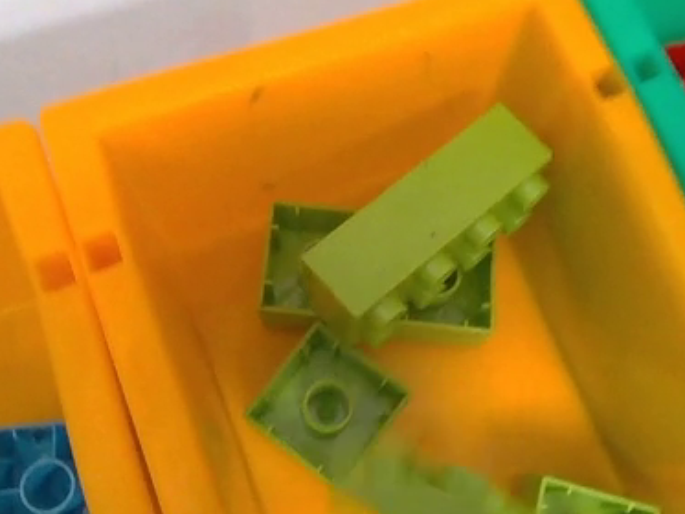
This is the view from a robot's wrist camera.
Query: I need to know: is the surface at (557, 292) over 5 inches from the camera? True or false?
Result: true
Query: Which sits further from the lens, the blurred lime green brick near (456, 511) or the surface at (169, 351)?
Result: the blurred lime green brick near (456, 511)
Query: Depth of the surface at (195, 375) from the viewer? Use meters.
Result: 0.163 meters
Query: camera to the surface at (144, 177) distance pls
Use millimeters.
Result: 164 millimeters
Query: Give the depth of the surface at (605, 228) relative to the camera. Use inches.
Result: 6.5 inches
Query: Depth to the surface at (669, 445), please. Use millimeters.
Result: 168 millimeters
